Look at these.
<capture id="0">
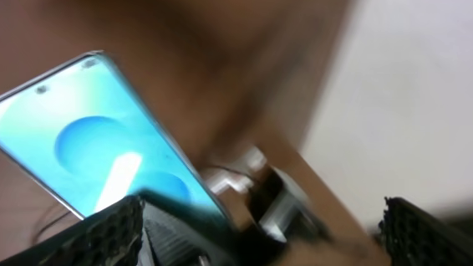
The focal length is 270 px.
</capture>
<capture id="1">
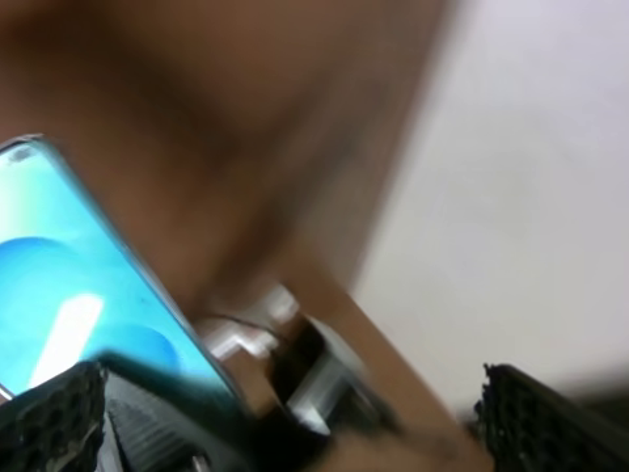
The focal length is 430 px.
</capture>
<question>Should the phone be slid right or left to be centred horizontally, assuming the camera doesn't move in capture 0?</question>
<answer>right</answer>
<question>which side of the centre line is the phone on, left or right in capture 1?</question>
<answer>left</answer>
